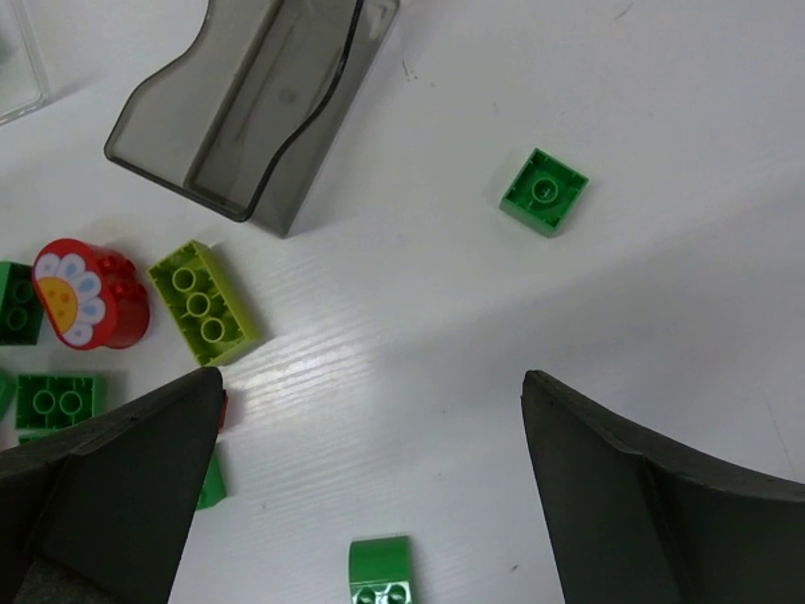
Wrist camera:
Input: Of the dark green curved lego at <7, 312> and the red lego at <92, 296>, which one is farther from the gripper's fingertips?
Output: the dark green curved lego
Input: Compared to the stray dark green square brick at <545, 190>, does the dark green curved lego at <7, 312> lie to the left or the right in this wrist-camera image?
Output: left
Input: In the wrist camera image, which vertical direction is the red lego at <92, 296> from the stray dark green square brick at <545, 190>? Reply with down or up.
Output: down
